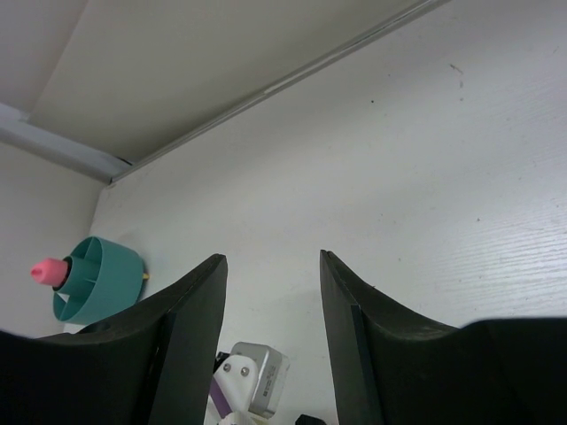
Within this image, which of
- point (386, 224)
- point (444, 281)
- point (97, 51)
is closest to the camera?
point (444, 281)

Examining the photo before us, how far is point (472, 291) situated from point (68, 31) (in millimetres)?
690

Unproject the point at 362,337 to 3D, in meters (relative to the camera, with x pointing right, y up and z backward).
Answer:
(0.015, -0.025, -0.070)

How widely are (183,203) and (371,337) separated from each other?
62.8 cm

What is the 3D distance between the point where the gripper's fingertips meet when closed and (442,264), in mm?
259

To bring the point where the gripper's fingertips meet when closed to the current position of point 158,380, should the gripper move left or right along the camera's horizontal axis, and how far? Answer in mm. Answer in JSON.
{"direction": "left", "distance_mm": 21}

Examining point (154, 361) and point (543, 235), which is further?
point (543, 235)

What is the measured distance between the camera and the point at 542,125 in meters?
0.344

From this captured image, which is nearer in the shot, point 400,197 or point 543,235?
point 543,235

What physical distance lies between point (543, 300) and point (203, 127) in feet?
2.072

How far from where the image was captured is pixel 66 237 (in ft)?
2.670

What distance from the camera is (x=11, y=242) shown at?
728mm

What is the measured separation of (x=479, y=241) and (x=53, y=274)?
0.588 meters

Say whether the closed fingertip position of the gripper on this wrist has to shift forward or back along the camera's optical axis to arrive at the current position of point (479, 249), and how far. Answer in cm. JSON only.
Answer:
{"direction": "forward", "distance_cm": 18.5}

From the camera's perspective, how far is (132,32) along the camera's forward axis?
1.789 ft

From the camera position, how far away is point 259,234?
0.512m

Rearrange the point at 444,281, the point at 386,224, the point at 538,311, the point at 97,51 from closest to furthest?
the point at 538,311 < the point at 444,281 < the point at 386,224 < the point at 97,51

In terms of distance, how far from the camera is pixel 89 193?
89.2 cm

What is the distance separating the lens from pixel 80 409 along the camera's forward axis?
0.050 m

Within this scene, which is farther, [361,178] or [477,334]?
[361,178]

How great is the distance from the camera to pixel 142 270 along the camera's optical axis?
61.7 centimetres

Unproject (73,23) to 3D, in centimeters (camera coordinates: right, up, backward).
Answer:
(-33.6, 30.4, -54.9)

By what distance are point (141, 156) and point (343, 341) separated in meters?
0.959

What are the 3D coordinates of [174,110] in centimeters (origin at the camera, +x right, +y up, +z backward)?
(-23.6, 22.2, -74.1)

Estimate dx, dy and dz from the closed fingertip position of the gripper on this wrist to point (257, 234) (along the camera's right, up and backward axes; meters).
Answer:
(-0.036, -0.009, -0.366)

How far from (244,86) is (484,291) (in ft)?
1.771

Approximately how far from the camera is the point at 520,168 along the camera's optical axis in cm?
34.1
